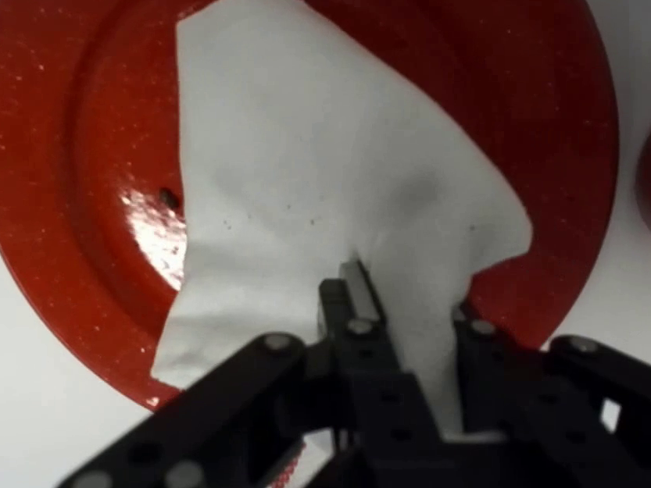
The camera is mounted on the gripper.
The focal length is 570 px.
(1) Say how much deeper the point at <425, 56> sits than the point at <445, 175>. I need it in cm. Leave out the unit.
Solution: 7.9
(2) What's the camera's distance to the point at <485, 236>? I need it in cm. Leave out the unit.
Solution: 15.1
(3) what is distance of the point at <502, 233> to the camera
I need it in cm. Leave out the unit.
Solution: 15.3
